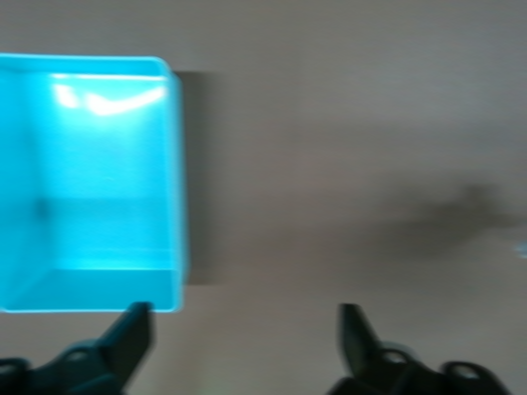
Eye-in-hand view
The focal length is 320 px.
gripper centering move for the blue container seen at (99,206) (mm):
left: 247, up: 26
